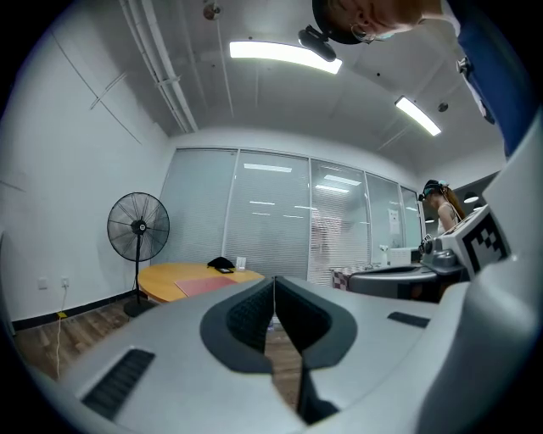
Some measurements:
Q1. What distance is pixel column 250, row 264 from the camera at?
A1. From the lens, pixel column 250, row 264 is about 1.48m away.

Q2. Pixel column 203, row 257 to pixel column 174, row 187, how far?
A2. Straight-line distance, pixel column 203, row 257 to pixel column 174, row 187: 1.06m.

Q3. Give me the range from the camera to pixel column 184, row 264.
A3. Along the camera's viewing axis, pixel column 184, row 264 is 1.05m out.

